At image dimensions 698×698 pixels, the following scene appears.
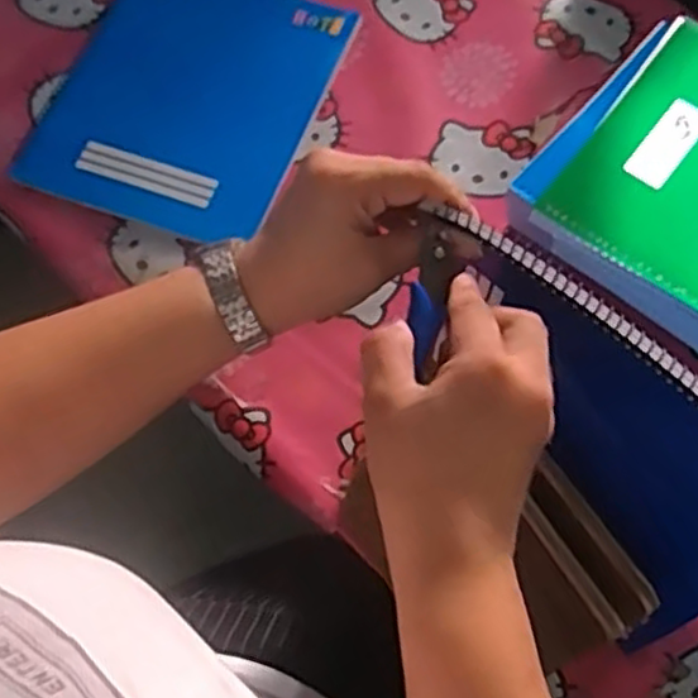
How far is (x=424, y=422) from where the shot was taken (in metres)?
0.338

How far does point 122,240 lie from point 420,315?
346mm

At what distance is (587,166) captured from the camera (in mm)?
550

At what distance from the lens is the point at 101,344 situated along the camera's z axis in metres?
0.421

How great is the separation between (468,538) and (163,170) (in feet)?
1.505

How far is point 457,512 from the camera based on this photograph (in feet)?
1.076

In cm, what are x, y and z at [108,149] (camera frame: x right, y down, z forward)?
(-18.8, -15.4, 69.6)

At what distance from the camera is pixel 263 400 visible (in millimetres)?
607

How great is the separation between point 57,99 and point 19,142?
1.91 inches

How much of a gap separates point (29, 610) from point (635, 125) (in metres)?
0.477

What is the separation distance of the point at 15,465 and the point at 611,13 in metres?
0.614

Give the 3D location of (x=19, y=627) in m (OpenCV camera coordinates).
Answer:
(-0.101, 0.086, 0.259)

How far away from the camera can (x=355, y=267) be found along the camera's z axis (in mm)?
422

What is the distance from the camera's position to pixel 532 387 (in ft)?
1.112

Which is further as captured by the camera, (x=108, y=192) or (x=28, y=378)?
(x=108, y=192)

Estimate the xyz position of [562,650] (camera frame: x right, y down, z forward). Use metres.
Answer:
(0.132, 0.187, 0.492)

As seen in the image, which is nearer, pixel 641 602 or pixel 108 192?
pixel 641 602

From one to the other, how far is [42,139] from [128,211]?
9.8 centimetres

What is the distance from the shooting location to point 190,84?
72.2 cm

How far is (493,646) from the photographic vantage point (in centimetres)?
31.1
